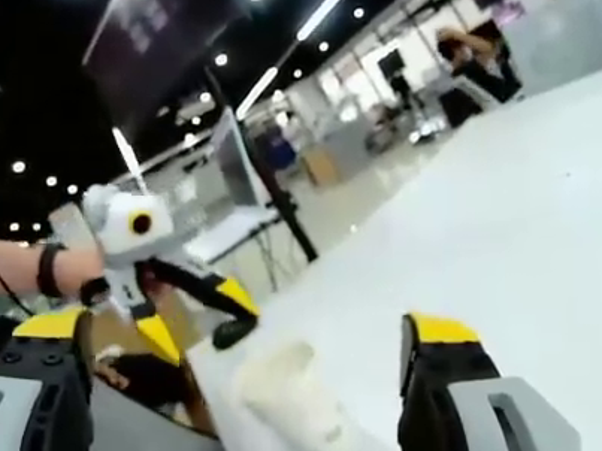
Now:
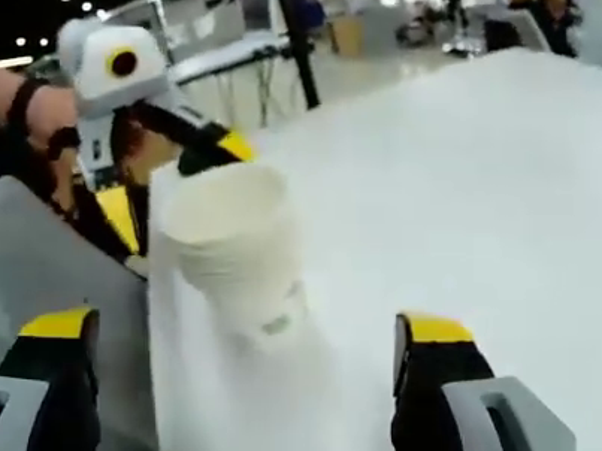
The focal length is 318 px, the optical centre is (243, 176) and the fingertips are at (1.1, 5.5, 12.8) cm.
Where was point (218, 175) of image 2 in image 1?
[253, 352]
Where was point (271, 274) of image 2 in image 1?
[317, 398]
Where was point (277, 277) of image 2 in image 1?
[323, 400]
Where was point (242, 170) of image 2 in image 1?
[273, 348]
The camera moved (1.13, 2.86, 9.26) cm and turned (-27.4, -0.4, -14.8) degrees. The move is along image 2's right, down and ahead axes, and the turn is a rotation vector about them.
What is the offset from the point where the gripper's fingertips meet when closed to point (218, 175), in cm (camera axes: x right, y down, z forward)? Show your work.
Match in image 1: (253, 352)
Lens distortion: too large to triangulate
Estimated depth ≈ 18.3 cm
Right of the camera = (x - centre x) * depth / focal length = (218 - 243) * 18.3 / 318 = -1.4 cm
Down from the camera = (y - centre y) * depth / focal length = (175 - 176) * 18.3 / 318 = -0.1 cm
From the fingertips = (right, down, depth) - fingertips = (-1.4, -0.1, 18.3) - (1.1, 5.5, 12.8) = (-2.5, -5.6, 5.5) cm
Between the fingers? no
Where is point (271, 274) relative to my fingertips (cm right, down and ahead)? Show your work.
Match in image 1: (317, 398)
Lens distortion: too large to triangulate
Estimated depth ≈ 15.1 cm
Right of the camera = (x - centre x) * depth / focal length = (271 - 243) * 15.1 / 318 = 1.3 cm
Down from the camera = (y - centre y) * depth / focal length = (274 - 176) * 15.1 / 318 = 4.7 cm
From the fingertips = (right, down, depth) - fingertips = (1.3, 4.7, 15.1) - (1.1, 5.5, 12.8) = (0.2, -0.8, 2.3) cm
Between the fingers? no
